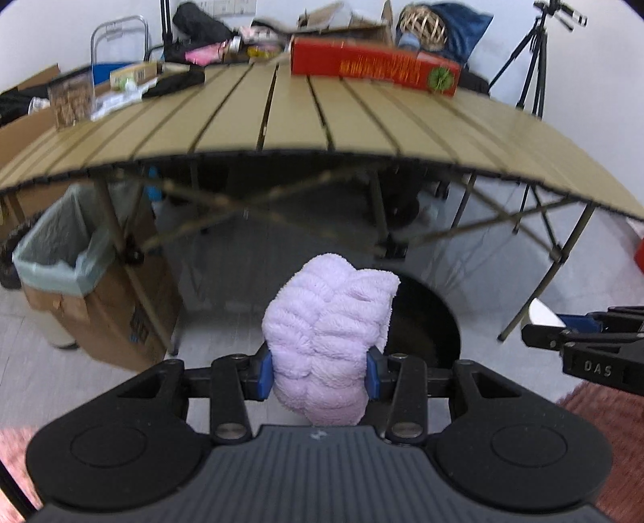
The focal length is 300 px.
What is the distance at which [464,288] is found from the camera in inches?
32.20

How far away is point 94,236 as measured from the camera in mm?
346

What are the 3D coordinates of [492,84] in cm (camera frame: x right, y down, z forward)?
(75.0, -80.9, 96.4)

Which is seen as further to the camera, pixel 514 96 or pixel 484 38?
pixel 514 96

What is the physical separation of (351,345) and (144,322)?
0.525 m

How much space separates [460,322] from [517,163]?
54.3cm

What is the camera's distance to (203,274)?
0.779 meters

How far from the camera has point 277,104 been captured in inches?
12.57

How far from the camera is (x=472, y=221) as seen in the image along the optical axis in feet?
3.500

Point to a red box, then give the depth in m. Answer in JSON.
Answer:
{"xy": [374, 64], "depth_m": 0.451}

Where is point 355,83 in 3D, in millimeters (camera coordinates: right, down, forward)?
(63, -326, 451)

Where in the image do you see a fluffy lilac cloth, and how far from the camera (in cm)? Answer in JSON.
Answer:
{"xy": [327, 334], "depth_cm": 12.6}

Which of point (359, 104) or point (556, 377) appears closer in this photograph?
point (359, 104)

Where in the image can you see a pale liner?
(60, 256)

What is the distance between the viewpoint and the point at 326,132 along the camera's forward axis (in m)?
0.260

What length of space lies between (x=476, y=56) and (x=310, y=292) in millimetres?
1546

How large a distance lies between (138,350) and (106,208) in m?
0.292

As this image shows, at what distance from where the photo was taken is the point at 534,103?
983 millimetres

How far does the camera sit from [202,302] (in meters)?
0.716

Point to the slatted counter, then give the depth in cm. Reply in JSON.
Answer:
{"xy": [362, 116], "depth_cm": 30.8}

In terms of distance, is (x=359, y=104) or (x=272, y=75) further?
(x=272, y=75)
